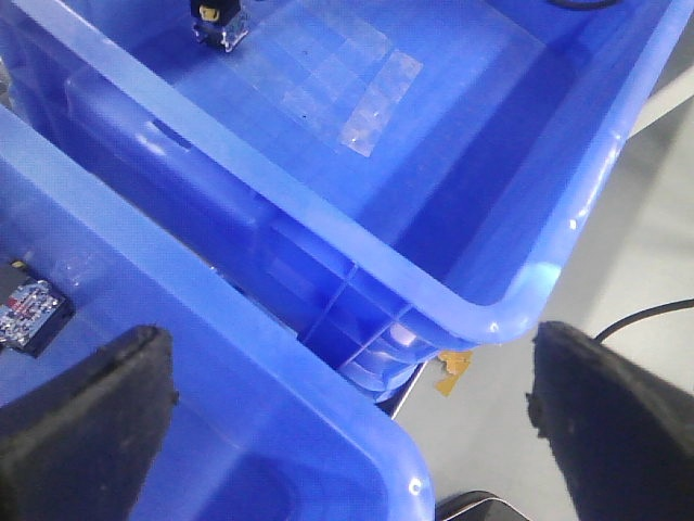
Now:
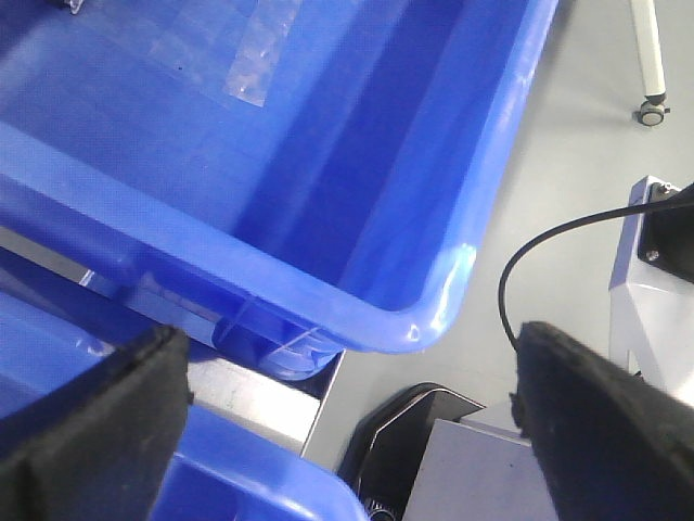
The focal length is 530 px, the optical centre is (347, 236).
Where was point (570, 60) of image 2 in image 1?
[670, 183]
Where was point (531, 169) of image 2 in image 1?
[620, 285]
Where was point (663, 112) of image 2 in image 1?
out of view
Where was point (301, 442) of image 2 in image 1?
hidden
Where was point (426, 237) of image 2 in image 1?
[512, 258]
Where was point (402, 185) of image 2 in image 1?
[490, 235]
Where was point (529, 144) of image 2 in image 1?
[620, 260]
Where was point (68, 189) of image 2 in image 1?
[225, 155]
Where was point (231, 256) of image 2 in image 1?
[341, 229]
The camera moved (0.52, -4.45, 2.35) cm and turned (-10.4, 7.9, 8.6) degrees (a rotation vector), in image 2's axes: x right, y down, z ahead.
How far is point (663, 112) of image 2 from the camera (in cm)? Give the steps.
In image 1: out of view, so can't triangulate
Depth by eye ≈ 151.3 cm
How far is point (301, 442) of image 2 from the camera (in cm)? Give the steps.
In image 1: hidden, so can't triangulate
Depth by eye ≈ 29.2 cm
